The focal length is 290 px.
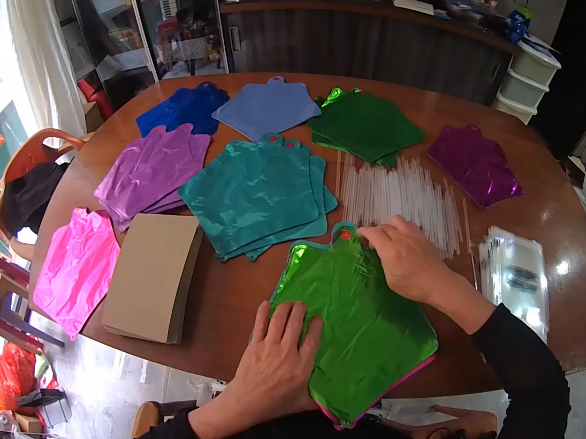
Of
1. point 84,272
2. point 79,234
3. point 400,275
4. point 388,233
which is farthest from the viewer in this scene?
point 79,234

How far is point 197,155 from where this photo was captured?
53.8 centimetres

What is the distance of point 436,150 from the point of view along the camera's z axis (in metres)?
0.531

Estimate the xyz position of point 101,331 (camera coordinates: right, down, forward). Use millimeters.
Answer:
(-295, 165, 342)

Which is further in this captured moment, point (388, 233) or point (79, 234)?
point (79, 234)

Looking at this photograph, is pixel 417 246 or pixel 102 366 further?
pixel 102 366

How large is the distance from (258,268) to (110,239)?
0.910ft

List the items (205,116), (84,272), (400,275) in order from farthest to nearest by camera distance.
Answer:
(205,116) → (84,272) → (400,275)

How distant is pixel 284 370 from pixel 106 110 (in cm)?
203.7

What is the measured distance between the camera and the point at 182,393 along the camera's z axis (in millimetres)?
956

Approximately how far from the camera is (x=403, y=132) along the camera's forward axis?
0.558 m

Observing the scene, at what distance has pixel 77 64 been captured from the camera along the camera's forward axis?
114.2 centimetres

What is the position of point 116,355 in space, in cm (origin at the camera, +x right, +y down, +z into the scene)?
(-81.8, 60.4, 102.0)

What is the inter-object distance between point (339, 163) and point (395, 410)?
0.985 metres

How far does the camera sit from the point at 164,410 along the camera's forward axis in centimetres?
42.9

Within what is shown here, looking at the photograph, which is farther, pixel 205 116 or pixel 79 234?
pixel 205 116

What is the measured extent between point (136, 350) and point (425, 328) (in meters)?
0.409

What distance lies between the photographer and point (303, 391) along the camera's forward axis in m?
0.289

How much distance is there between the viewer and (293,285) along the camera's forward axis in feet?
1.260

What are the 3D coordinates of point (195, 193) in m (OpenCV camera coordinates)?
(-0.169, -0.047, 0.480)

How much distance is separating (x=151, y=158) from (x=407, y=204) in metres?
0.504

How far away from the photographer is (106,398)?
2.984 feet

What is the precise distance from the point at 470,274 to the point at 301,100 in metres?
0.501
